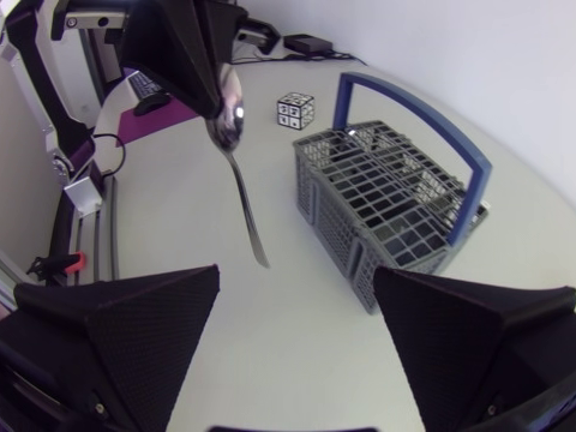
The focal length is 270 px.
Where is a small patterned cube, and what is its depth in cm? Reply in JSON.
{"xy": [295, 103], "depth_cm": 55.4}
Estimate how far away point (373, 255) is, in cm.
25.0
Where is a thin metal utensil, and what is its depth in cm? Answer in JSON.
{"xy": [227, 125], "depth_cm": 11.0}
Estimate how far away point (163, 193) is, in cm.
45.7
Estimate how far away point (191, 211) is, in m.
0.426
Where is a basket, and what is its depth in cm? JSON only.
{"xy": [391, 211], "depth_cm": 26.4}
